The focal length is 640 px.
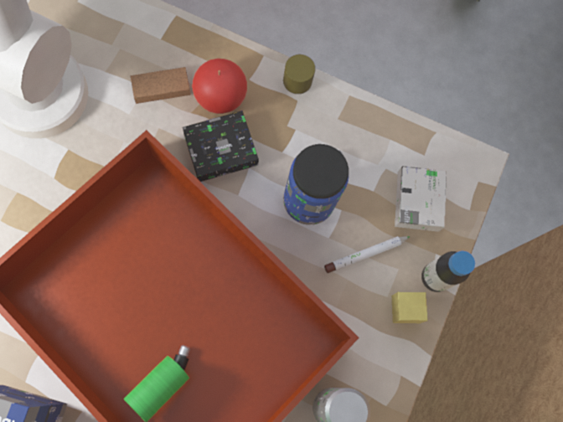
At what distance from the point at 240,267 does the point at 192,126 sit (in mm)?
218

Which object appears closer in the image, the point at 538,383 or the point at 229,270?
the point at 229,270

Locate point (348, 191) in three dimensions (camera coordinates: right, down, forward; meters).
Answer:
(0.100, -0.029, 0.958)

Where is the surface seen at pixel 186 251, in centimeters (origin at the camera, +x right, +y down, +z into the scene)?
(-13.5, 5.8, 91.4)

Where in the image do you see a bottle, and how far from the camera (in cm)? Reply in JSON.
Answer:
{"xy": [447, 270], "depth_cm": 83.9}

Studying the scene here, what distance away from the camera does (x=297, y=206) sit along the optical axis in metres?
0.87

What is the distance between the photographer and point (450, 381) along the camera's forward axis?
4.504ft

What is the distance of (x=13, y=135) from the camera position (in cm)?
94.5

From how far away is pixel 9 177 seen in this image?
3.042 ft

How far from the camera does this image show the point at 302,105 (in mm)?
989

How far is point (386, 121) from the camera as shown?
99.2 centimetres

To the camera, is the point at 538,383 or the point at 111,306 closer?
the point at 111,306

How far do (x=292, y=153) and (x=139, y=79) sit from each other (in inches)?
10.02

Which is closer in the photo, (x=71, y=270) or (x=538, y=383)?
(x=71, y=270)

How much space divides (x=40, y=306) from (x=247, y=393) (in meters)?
0.31

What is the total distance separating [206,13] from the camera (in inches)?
77.91

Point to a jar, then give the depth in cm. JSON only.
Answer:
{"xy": [315, 183], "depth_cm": 80.7}

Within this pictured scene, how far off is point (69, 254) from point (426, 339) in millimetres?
516

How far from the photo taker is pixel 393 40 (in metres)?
2.00
